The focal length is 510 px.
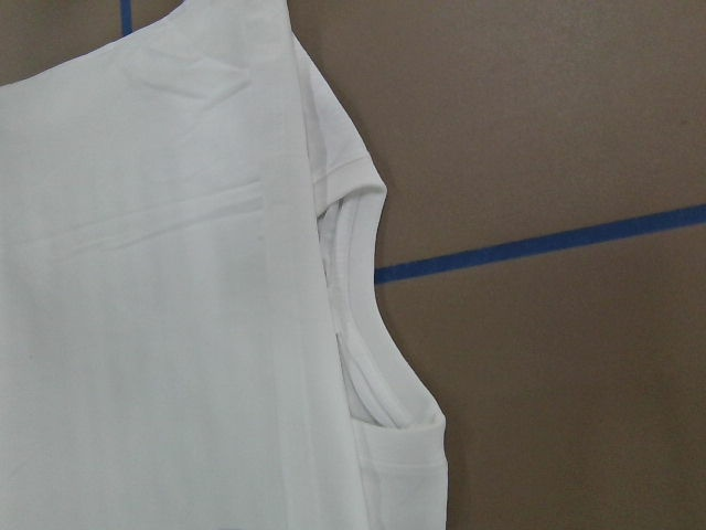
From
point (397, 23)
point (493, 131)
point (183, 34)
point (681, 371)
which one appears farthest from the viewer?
point (183, 34)

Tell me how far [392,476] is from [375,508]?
0.063 ft

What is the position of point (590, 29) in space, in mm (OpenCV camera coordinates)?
(138, -136, 296)

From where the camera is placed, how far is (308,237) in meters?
0.31

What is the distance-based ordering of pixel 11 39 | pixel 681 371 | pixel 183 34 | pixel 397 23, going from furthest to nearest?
pixel 11 39 → pixel 183 34 → pixel 397 23 → pixel 681 371

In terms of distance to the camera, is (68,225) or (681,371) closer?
(681,371)

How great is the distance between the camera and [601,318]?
270 mm

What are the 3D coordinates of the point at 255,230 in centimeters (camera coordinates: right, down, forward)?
(-6.3, -2.1, 32.3)

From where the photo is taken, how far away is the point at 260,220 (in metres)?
0.32

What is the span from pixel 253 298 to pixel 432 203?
12.6cm

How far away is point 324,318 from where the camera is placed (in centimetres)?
29.6

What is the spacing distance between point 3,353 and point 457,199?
1.114ft

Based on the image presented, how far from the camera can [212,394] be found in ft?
1.05

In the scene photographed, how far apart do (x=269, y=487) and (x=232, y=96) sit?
0.25 metres

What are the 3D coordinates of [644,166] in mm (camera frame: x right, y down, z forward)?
(156, -52, 274)

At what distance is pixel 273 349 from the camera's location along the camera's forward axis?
310 mm

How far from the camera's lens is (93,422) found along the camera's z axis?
0.34 metres

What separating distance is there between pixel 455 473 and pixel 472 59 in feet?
0.79

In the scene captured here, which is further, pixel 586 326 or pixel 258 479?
pixel 258 479

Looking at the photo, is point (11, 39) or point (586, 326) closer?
point (586, 326)

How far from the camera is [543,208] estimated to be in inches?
11.29

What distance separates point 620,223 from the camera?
273 mm

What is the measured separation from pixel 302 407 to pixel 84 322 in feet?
0.57
